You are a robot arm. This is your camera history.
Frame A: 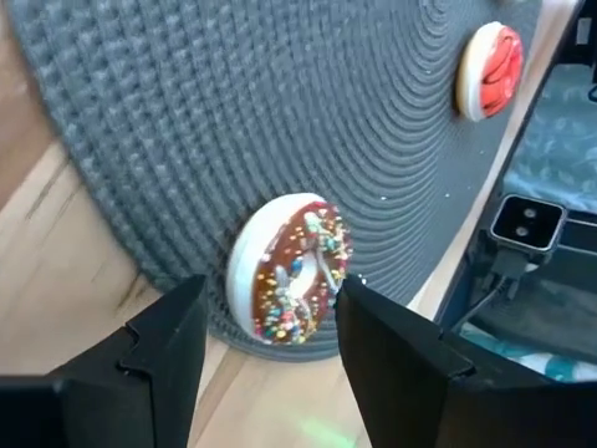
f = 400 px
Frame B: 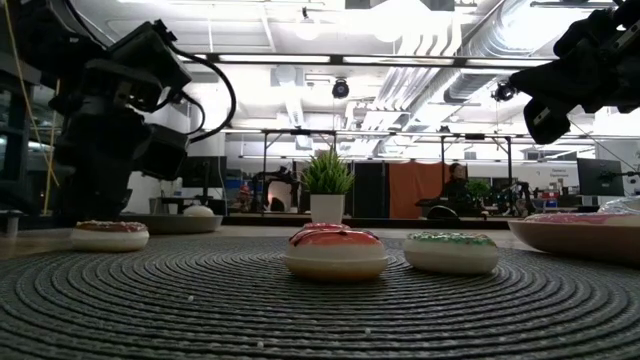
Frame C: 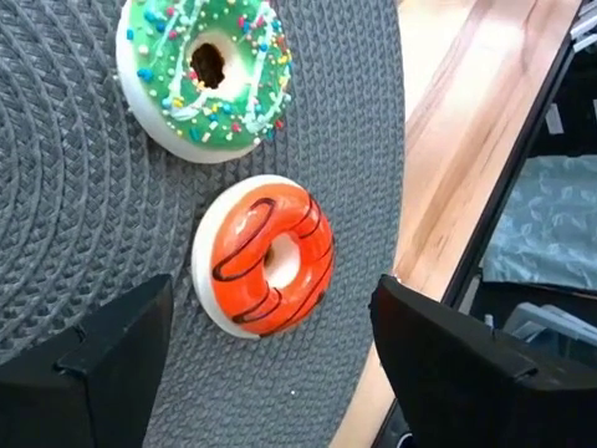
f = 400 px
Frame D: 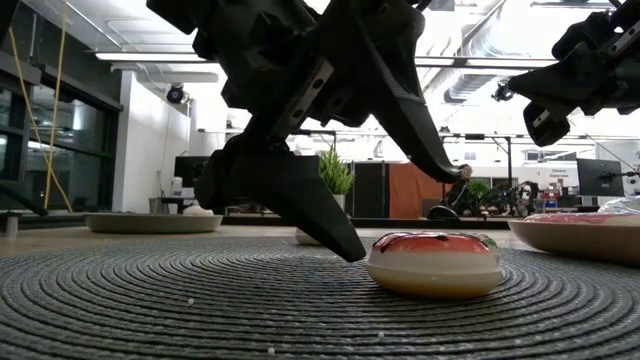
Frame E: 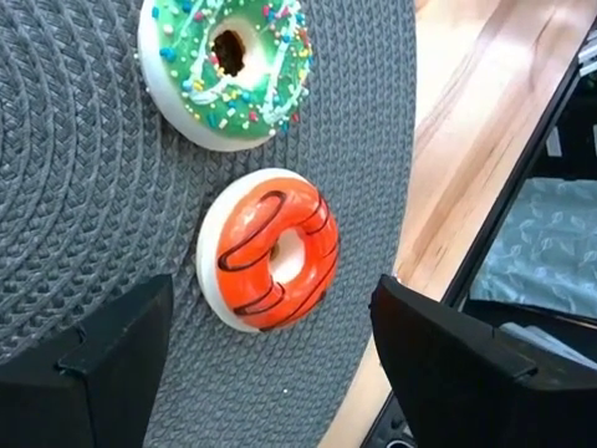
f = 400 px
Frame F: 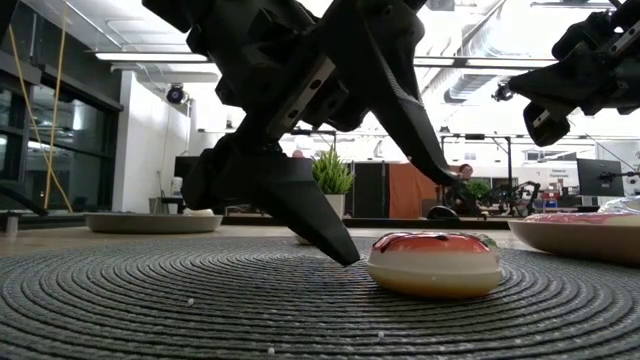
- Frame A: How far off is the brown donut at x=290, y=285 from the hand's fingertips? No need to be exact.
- 1cm
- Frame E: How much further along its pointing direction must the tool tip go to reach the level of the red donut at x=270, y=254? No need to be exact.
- 1cm
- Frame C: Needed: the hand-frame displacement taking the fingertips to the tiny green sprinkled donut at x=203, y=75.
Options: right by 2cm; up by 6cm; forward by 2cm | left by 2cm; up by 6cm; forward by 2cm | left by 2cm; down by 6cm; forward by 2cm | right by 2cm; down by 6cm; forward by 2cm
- left by 2cm; up by 6cm; forward by 2cm
